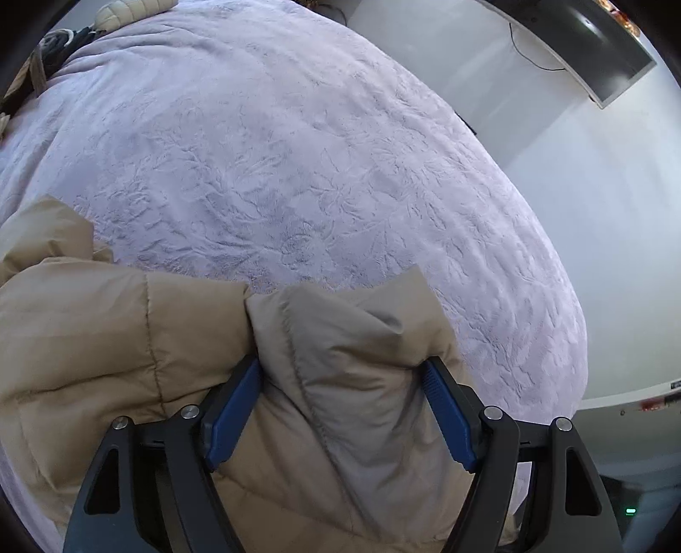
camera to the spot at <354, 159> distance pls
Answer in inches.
10.9

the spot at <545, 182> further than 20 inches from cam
Yes

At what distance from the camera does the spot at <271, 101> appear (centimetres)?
27.0

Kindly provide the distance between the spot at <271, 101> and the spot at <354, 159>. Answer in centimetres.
14.2

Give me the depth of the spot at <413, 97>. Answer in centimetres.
38.1

